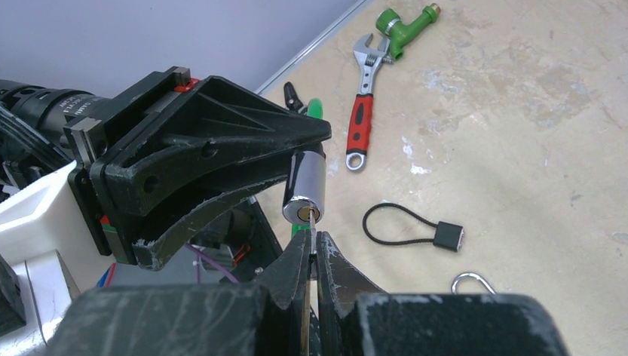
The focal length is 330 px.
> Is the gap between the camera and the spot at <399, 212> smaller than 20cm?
No.
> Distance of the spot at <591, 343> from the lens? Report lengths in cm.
Around 34.1cm.
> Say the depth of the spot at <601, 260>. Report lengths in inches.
Around 14.1in.
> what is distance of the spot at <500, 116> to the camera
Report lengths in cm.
Around 45.4cm.
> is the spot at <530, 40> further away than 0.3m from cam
Yes.
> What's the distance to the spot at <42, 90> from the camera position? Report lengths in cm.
Around 17.1cm.
